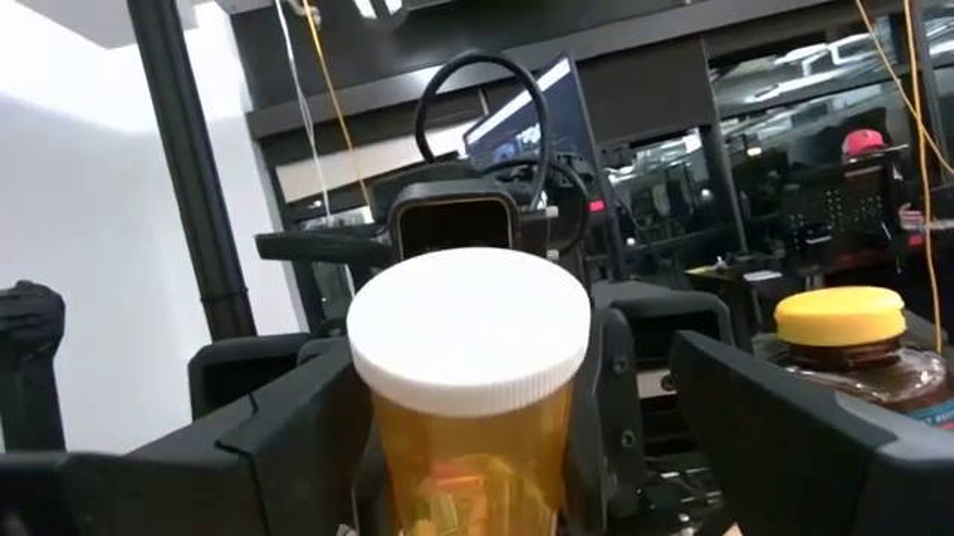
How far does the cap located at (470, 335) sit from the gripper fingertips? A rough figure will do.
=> Close to 3 centimetres.
